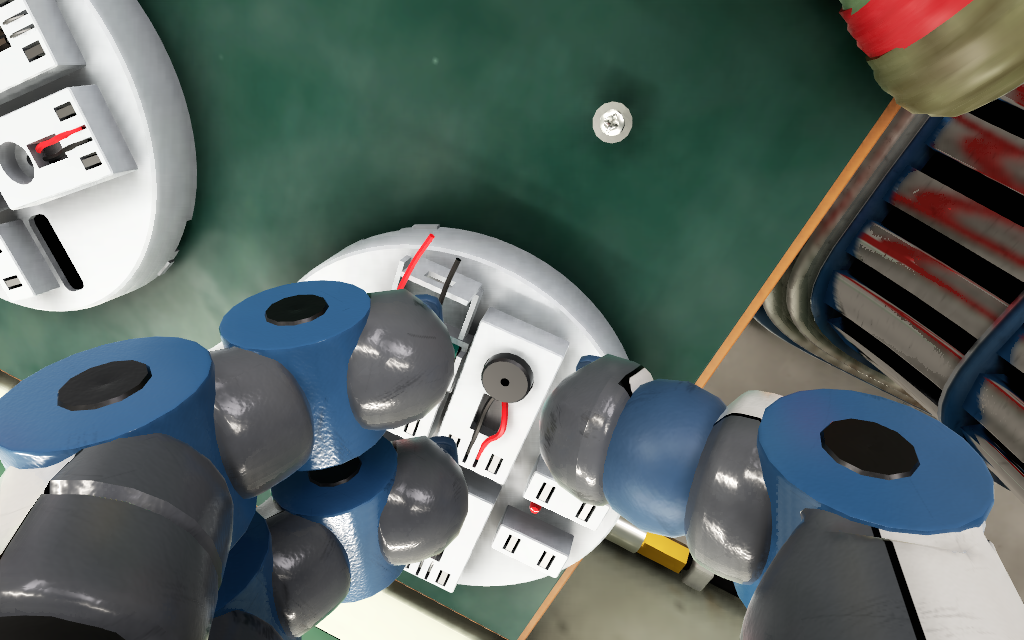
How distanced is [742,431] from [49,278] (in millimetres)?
228

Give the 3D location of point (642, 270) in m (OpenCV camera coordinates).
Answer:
(0.037, -0.014, 0.172)

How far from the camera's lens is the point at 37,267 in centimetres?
20.2

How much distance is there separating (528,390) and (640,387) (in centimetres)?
7.1

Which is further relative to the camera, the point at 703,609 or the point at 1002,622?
the point at 703,609

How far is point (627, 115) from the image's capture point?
0.149 meters

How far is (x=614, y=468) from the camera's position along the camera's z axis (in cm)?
8.8

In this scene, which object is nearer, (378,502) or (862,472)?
(862,472)

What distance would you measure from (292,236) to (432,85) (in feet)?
0.228

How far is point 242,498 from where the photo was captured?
0.260 ft

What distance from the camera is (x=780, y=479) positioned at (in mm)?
73

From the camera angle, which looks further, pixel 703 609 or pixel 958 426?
pixel 958 426

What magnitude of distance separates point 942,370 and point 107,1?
57.0cm

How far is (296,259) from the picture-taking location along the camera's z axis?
0.655 feet

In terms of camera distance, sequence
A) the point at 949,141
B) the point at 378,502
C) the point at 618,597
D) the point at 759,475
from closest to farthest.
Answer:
the point at 759,475 < the point at 378,502 < the point at 618,597 < the point at 949,141

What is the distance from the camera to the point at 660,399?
0.089 metres

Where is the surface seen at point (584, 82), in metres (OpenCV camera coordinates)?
(0.019, -0.061, 0.155)

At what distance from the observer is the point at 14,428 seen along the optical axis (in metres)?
0.064

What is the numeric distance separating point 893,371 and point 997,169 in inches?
7.45

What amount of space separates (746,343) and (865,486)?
0.940 meters

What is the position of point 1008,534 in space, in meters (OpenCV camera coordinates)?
(0.802, 0.346, 0.970)

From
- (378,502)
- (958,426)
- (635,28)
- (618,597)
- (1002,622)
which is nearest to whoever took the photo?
(1002,622)

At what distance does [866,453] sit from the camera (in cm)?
7.5
